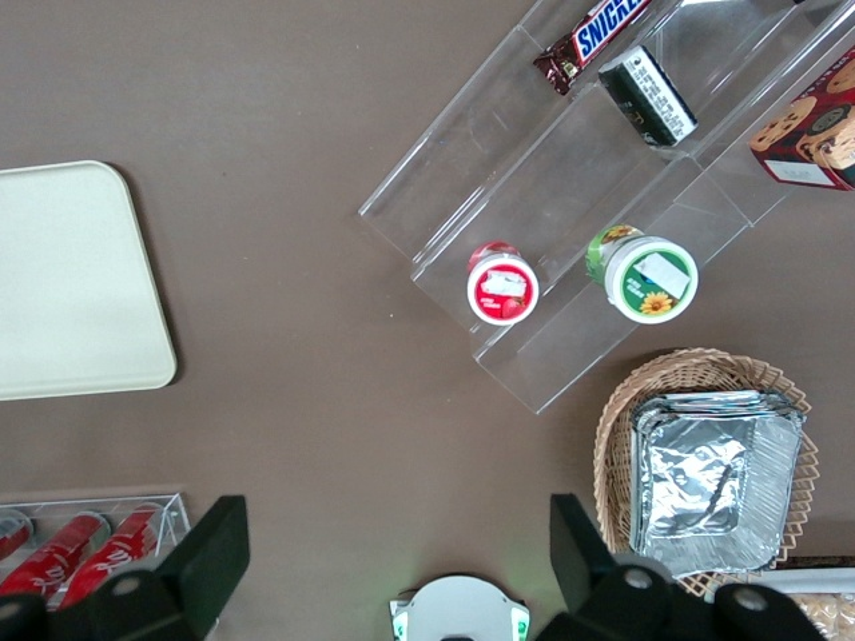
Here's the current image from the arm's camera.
- Determine the lateral and vertical displacement of the end effector required to align it with the small green gum bottle at pixel x=644, y=274 in the tool frame.
A. 5.6 inches to the right, 2.4 inches down
B. 5.6 inches to the left, 2.4 inches up
C. 5.6 inches to the left, 2.4 inches down
D. 5.6 inches to the right, 2.4 inches up
- D.
- What's the forward offset of the small green gum bottle at pixel x=644, y=274 from the fingertips along the tool axis?
A. 7.0 inches
B. 3.7 inches
- A.
